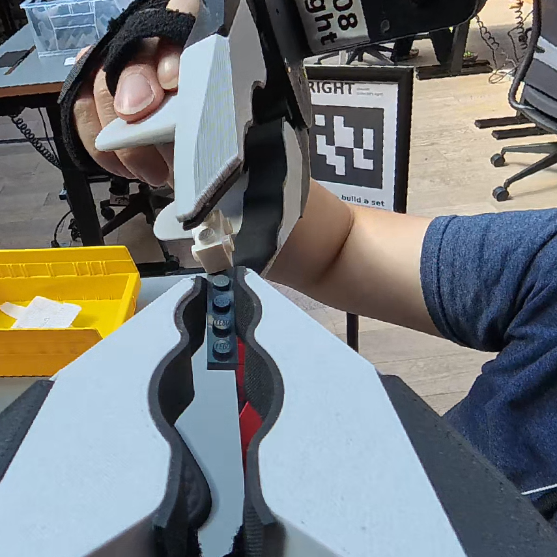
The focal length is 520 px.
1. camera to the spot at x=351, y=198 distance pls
It's about 1073 millimeters away.
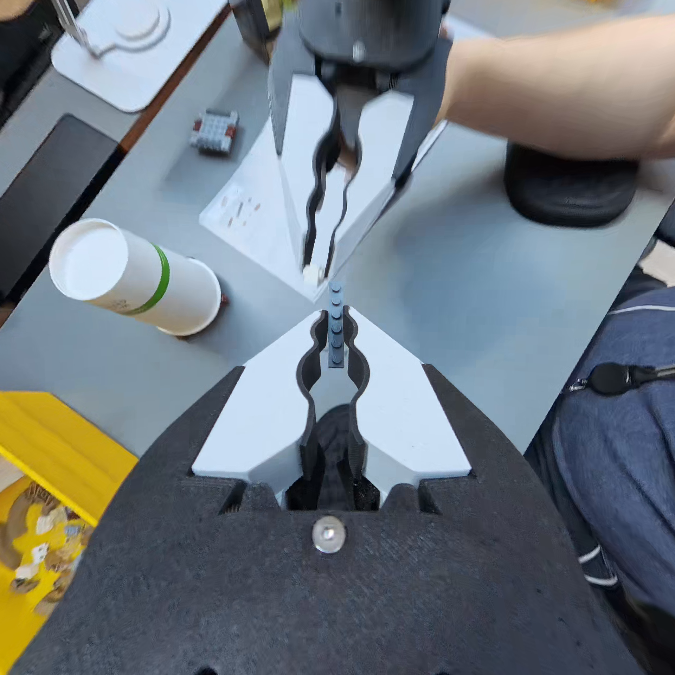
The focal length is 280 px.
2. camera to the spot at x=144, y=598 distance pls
It's about 43 millimeters away.
